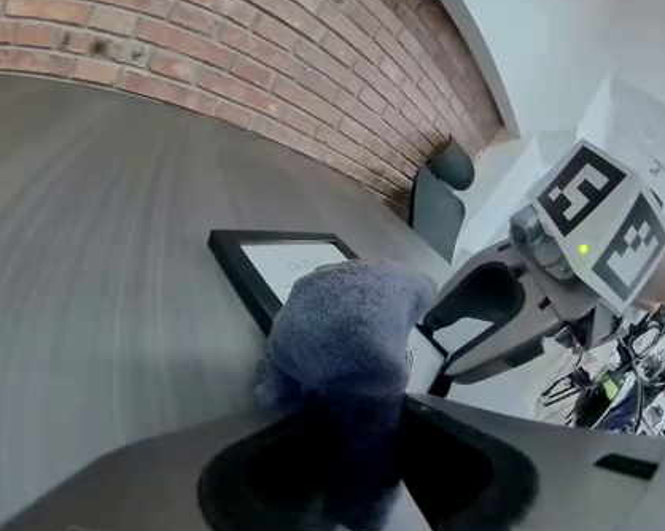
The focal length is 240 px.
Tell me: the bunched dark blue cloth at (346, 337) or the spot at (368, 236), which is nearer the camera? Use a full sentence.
In this photo, of the bunched dark blue cloth at (346, 337) and the spot at (368, 236), the one closer to the camera is the bunched dark blue cloth at (346, 337).
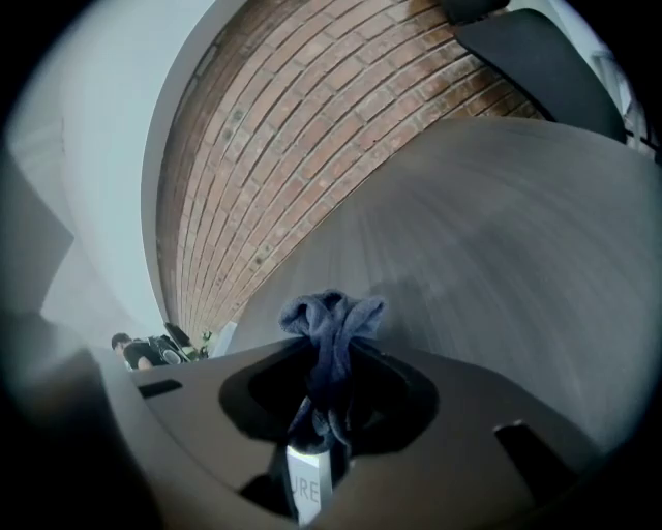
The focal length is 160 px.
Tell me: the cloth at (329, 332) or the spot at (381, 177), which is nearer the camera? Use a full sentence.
In this photo, of the cloth at (329, 332) and the spot at (381, 177), the one closer to the camera is the cloth at (329, 332).
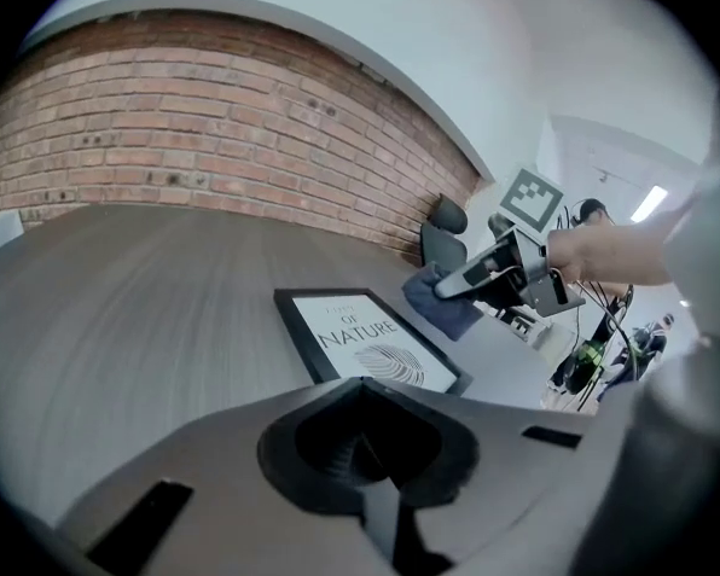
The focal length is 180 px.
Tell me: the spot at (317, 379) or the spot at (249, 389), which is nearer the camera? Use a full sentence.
In this photo, of the spot at (317, 379) and the spot at (249, 389), the one closer to the camera is the spot at (249, 389).
